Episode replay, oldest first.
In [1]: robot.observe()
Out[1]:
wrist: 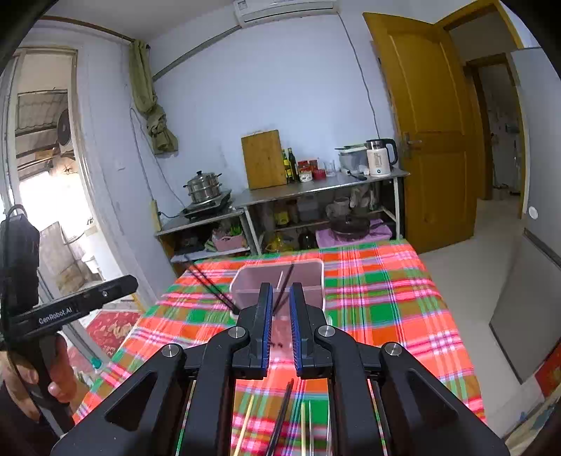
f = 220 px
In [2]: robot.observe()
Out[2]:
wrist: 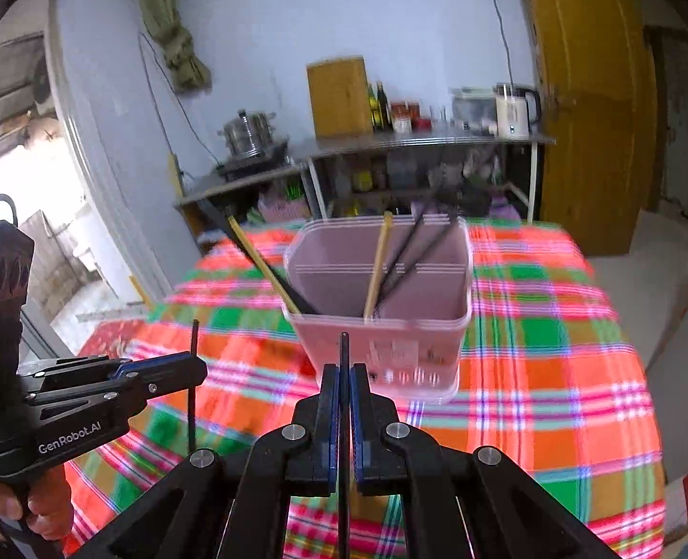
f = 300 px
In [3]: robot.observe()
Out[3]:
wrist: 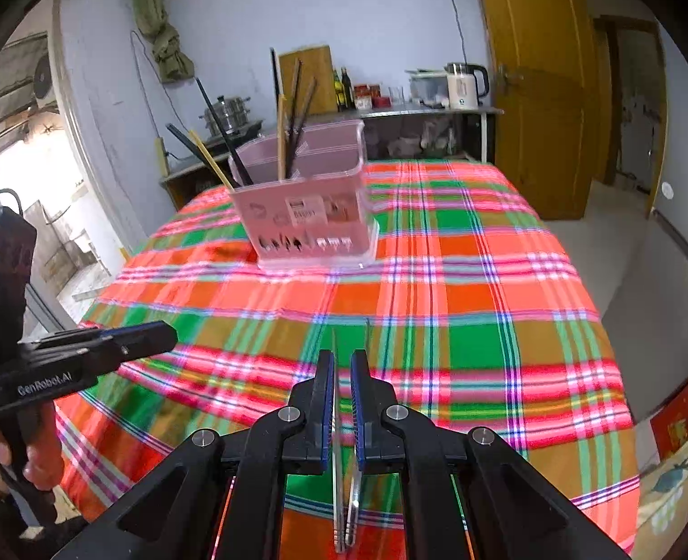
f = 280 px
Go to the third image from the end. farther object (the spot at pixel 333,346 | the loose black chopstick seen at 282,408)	the loose black chopstick seen at 282,408
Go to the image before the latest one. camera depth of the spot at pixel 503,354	27.3 centimetres
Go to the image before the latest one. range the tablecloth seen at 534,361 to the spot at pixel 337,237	24.2 centimetres
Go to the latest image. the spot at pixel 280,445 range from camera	6.5 centimetres
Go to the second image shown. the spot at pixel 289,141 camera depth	156.5 centimetres
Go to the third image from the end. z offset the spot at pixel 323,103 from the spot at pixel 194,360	138.5 centimetres
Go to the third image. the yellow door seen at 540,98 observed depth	98.1 centimetres
